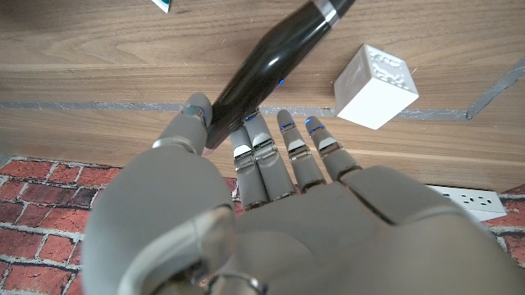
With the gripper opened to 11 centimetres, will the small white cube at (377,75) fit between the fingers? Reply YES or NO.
YES
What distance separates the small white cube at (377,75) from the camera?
Roughly 178 millimetres from the viewpoint.
